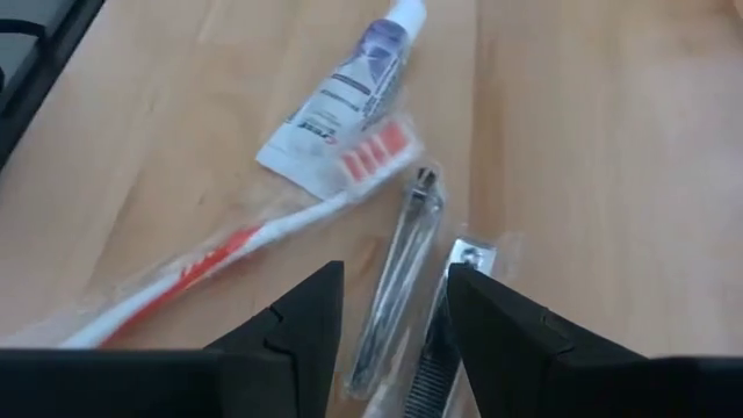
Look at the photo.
What's the horizontal offset of the toothpaste tube @ (347,86) from the tool tip in this view?
Answer: From here, 1.9 centimetres to the left.
What's the horizontal offset of the toothbrush @ (221,261) from the tool tip in this view?
Answer: From here, 6.5 centimetres to the left.
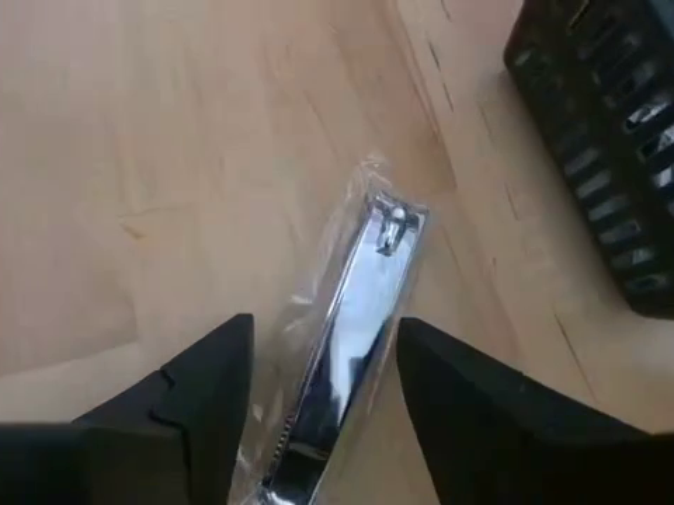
What's the horizontal offset of the wrapped nail clipper @ (353,337) from the tool tip in this view?
Answer: From here, 0.4 centimetres to the right.
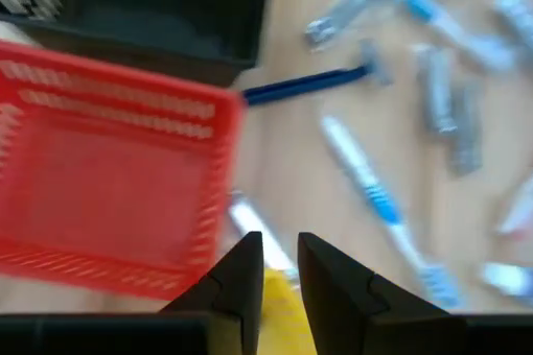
What's the horizontal offset of the blue razor @ (306,84) from the tool tip in this view?
Answer: From here, 3.1 centimetres to the right.
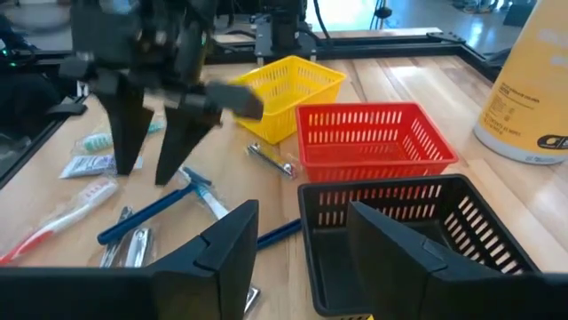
What's the horizontal offset of the black bin @ (332,258) from the tool tip in this view?
Answer: From here, 3.5 centimetres to the right.
